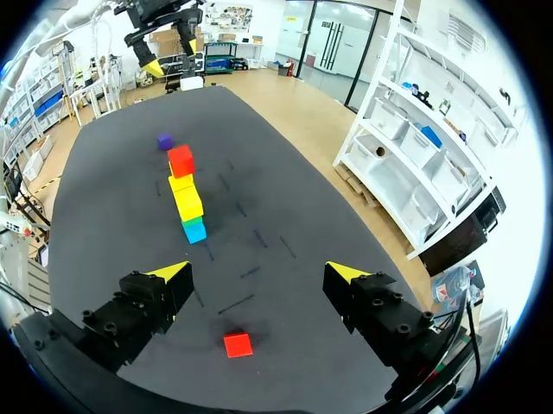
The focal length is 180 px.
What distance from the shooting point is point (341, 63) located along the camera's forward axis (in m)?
2.362

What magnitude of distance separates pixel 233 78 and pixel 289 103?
4.505 feet

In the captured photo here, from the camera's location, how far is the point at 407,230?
1119mm

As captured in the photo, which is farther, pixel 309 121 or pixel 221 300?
pixel 309 121

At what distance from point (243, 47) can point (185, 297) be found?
399.9 cm

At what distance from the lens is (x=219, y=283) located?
0.242m

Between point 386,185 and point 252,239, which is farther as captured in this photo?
point 386,185

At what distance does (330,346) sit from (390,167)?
1.819m

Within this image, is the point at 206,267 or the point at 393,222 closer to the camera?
the point at 206,267

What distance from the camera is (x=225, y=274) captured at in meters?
0.251

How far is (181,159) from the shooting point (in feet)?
0.707

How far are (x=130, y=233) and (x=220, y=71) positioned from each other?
3.521 metres

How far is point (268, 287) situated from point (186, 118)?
517 mm

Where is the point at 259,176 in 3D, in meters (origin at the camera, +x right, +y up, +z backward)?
(-0.011, 0.052, -0.383)

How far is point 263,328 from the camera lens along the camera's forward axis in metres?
0.211

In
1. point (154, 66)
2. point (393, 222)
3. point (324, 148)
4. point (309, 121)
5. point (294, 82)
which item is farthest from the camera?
point (294, 82)

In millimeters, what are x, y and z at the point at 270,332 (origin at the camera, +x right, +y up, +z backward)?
(8, -185, -208)

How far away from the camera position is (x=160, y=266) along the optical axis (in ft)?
0.779

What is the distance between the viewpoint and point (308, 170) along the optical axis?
420 mm

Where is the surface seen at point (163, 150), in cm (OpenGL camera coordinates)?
(-24.8, 12.5, -38.8)

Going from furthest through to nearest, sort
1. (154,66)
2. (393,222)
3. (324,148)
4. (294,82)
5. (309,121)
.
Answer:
(294,82)
(309,121)
(324,148)
(393,222)
(154,66)

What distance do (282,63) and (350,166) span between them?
3303 mm

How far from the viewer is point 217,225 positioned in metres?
0.299
